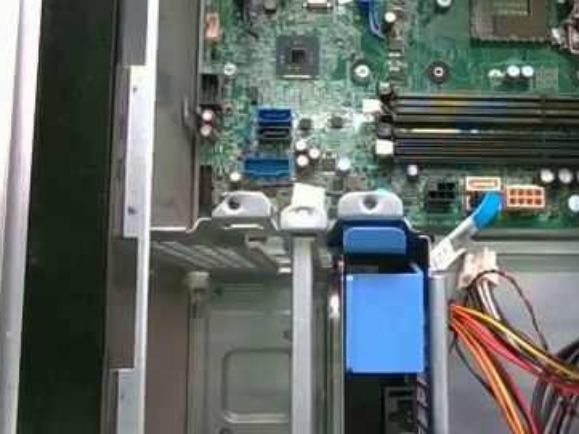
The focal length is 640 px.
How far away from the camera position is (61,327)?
157mm

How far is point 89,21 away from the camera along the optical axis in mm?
167

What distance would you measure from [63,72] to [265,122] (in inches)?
6.40

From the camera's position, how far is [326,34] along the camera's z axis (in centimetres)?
33.3

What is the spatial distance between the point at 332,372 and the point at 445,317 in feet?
0.115

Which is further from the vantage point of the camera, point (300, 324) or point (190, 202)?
point (190, 202)

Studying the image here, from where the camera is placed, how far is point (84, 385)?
0.506 feet

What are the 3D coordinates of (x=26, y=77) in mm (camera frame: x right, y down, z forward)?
(-136, -73, 355)

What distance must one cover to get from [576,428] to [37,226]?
0.270 metres

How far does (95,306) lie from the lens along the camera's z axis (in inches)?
6.19

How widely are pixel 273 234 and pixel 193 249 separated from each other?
0.051 meters

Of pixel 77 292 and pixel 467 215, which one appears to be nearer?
pixel 77 292

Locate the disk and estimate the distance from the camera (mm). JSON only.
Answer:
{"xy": [382, 319], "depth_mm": 168}

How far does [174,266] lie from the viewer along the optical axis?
285mm

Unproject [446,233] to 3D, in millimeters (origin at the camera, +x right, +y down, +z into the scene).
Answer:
(80, 8, 315)

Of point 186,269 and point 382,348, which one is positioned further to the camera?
point 186,269

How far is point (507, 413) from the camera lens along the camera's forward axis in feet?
0.776

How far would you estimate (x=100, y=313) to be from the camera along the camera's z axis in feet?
0.515
